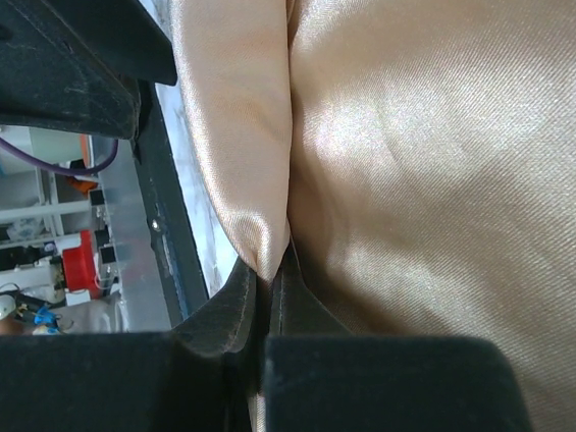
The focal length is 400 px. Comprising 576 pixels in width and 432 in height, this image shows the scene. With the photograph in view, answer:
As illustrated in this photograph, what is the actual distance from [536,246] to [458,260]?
0.02m

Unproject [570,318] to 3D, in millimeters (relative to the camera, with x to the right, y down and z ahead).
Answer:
(50, 18, 70)

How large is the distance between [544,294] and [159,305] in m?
0.40

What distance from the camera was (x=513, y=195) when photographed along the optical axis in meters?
0.07

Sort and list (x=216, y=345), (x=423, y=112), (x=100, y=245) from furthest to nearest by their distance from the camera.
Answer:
1. (x=100, y=245)
2. (x=423, y=112)
3. (x=216, y=345)

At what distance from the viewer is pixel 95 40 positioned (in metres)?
0.14

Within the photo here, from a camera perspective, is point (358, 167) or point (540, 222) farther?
point (358, 167)

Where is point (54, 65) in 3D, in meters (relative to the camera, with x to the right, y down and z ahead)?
(-0.059, -0.038, 0.099)

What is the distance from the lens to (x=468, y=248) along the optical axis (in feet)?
0.28

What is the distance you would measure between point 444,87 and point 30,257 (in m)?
2.55

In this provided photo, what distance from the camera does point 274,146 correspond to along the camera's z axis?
0.392 ft

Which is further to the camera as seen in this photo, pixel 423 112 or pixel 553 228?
pixel 423 112

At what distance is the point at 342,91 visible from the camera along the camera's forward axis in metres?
0.11

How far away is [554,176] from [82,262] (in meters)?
1.05

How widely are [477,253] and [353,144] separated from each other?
46 millimetres

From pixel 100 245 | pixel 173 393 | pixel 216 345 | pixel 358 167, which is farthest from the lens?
pixel 100 245

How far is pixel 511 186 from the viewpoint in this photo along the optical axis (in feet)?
0.25

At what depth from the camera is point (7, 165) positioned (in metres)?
1.88

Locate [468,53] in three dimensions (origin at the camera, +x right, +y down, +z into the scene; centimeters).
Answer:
(3.6, -3.2, 7.8)

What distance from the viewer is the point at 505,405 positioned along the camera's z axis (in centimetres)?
3.1

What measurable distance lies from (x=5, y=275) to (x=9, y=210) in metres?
1.08

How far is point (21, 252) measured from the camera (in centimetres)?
216.0
